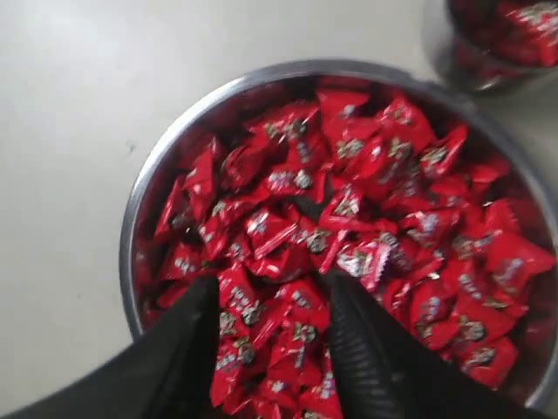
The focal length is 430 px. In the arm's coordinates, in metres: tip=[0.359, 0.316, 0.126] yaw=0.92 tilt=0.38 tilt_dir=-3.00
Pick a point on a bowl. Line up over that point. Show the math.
Bowl: pixel (242, 98)
Spot straight below the gripper: (332, 228)
Offset right in the picture ≈ -0.052 m
Offset up in the picture ≈ 0.070 m
Picture right, in the arm's axes = (cos(yaw), sin(yaw)) = (cos(0.92), sin(0.92)) = (0.606, 0.796)
Picture up, in the arm's axes = (-sin(yaw), cos(yaw)) = (-0.796, 0.606)
Move = offset right · picture right + offset up · picture up = -0.052 · (0.606, 0.796) + 0.070 · (-0.796, 0.606) = (-0.087, 0.001) m
New position = tip + move = (0.359, 0.316) + (-0.087, 0.001) = (0.272, 0.317) m
Length of the move = √((-0.087)² + 0.001²) = 0.087 m
Lined up to begin with (within 0.02 m)? 0.087 ≥ 0.02, so no
